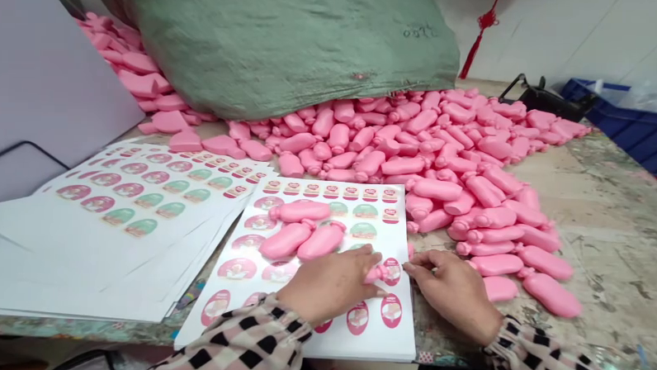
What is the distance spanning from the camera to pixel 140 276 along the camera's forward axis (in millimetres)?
350

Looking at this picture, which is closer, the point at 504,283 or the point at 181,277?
the point at 504,283

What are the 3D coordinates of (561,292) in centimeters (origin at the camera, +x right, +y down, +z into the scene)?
(30.8, 18.7, 28.2)

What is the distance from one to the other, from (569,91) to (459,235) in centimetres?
103.0

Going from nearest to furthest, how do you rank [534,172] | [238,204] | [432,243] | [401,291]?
[401,291] → [432,243] → [238,204] → [534,172]

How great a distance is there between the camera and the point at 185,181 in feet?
1.624

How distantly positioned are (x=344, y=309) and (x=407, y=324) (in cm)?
10.0

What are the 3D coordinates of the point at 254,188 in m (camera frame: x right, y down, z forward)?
(-0.121, 0.010, 0.465)

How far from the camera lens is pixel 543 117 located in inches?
25.31

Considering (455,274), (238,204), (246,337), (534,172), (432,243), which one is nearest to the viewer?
(246,337)

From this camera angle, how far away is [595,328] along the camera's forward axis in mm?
262

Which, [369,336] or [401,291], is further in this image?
[401,291]

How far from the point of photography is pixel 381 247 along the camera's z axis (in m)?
0.352

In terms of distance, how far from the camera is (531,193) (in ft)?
1.400

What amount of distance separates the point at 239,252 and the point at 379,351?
23.0cm

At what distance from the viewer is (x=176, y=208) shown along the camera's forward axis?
0.440m

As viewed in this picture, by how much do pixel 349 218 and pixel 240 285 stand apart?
0.188 meters

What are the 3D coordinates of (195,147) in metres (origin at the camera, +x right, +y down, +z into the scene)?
(-0.258, -0.093, 0.576)

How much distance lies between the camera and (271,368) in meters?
0.169

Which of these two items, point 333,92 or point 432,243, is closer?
point 432,243

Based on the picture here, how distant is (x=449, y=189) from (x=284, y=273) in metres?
0.287

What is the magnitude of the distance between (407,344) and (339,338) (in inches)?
2.96

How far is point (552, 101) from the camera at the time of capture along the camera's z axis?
698 millimetres
